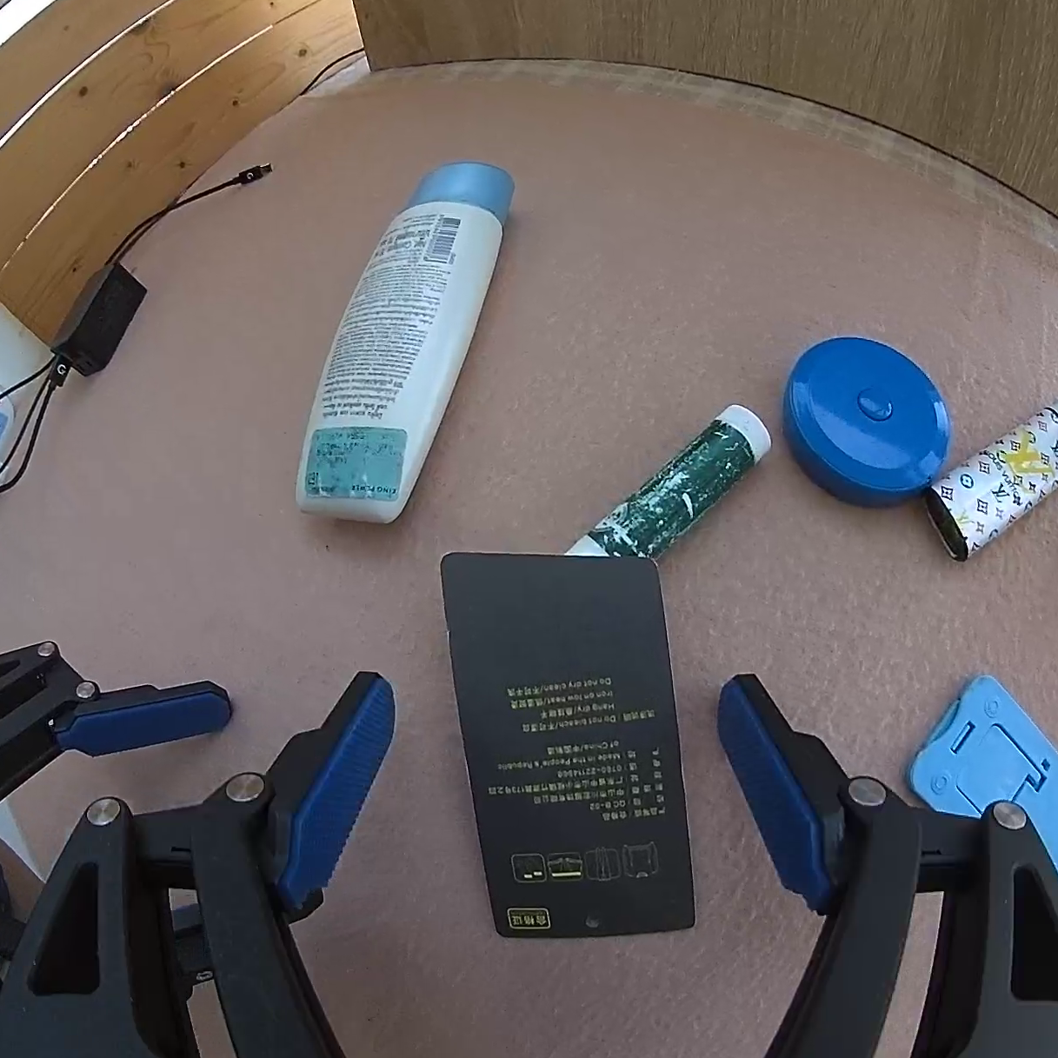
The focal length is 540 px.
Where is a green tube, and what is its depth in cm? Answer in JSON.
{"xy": [682, 479], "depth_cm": 12.4}
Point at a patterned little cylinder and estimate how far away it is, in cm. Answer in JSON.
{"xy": [1002, 479], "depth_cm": 11.0}
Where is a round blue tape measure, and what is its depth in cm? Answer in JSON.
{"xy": [864, 420], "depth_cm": 12.2}
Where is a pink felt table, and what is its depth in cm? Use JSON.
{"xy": [638, 241], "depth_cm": 17.4}
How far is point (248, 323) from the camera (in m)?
0.206
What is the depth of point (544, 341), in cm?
16.5
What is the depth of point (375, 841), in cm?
12.3
